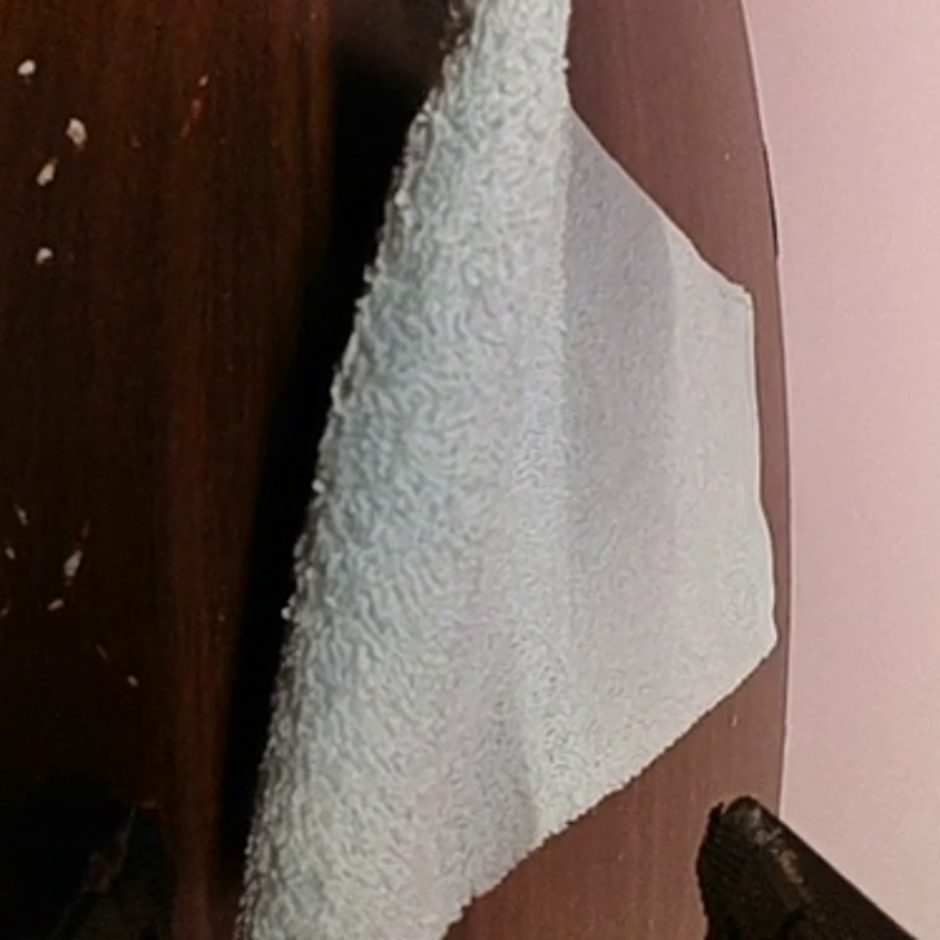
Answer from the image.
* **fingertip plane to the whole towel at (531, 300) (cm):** 4
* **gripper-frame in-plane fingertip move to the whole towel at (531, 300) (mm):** 11 to the right, 56 up
